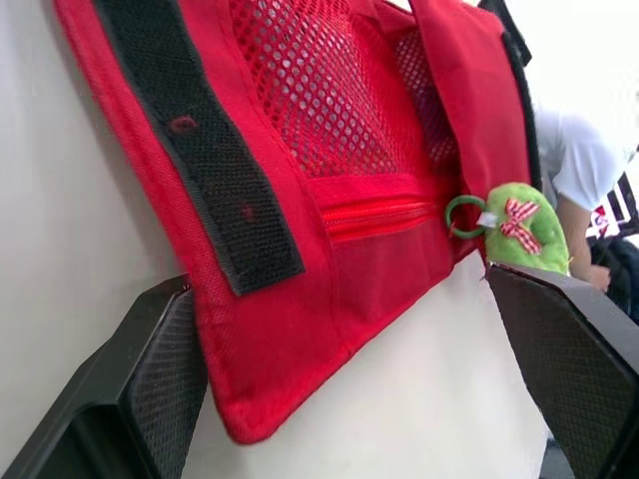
Of the red-and-white checked bow at (519, 219) and the spot at pixel (397, 274), which is a longer way from the camera?
=> red-and-white checked bow at (519, 219)
depth from camera for the spot at pixel (224, 170)
(in inches) No need to be exact. Digits only.
=> 4
Please report the distance between the lens and the spot at pixel (191, 93). (in inches) No need to be exact. Digits only.
=> 4
If I'm looking through this camera, how far away is the spot at pixel (256, 359)? (in inches) No need to be exact. Digits only.
=> 3
Looking at this photo, what's the depth of the spot at pixel (246, 275)? (in inches) No need to be exact. Digits only.
=> 3
Please tell me the depth of the spot at pixel (320, 57) as seen from the camera. (in inches) No need to be exact. Digits only.
=> 5
